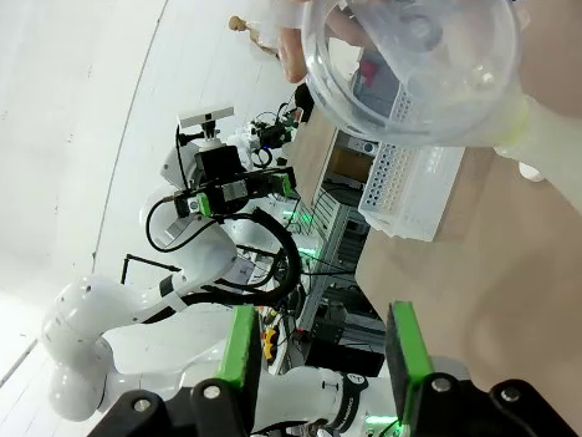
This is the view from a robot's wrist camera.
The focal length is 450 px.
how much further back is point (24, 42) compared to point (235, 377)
12.0 feet
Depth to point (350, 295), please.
7.6 feet
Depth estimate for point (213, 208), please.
1.8 feet
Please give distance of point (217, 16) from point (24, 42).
6.6 feet
